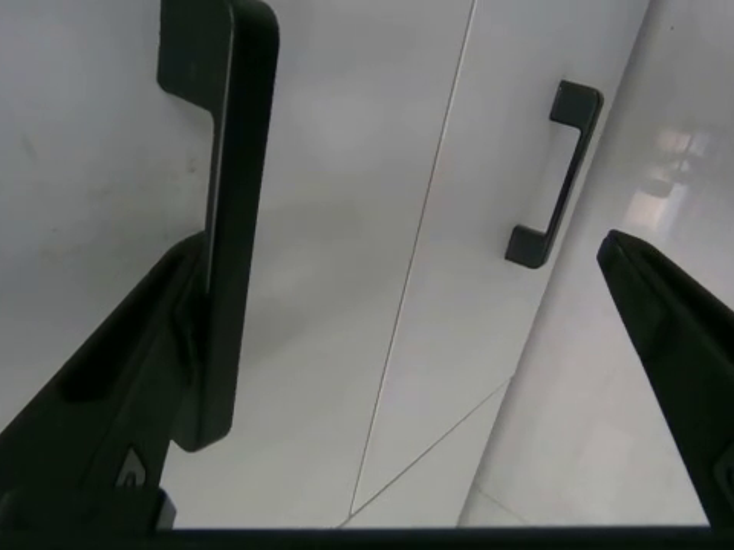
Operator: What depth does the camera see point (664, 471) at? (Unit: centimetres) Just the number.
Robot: 45.4
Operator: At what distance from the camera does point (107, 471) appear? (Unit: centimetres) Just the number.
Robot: 7.1
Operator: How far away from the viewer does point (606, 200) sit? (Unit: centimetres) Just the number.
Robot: 43.9
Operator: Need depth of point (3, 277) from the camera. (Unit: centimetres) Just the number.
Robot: 9.3
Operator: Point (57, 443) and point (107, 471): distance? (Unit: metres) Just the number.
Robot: 0.008
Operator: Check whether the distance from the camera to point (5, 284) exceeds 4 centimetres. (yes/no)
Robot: yes
